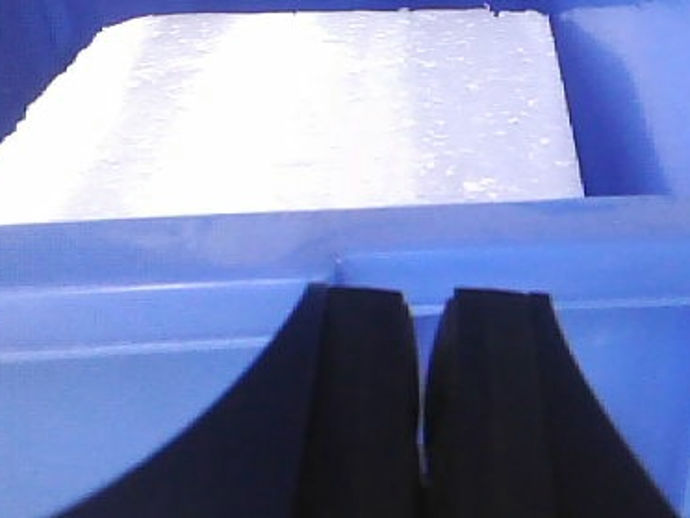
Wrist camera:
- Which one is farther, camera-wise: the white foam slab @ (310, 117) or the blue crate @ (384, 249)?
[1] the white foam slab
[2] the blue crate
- 1
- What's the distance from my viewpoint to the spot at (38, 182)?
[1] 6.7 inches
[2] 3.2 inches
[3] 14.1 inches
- 3
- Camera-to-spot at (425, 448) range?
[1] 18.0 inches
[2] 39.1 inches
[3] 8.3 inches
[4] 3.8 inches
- 4
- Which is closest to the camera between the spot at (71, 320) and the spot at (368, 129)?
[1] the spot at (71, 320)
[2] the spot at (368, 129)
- 1
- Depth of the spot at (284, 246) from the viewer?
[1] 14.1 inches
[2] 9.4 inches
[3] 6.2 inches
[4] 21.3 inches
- 3
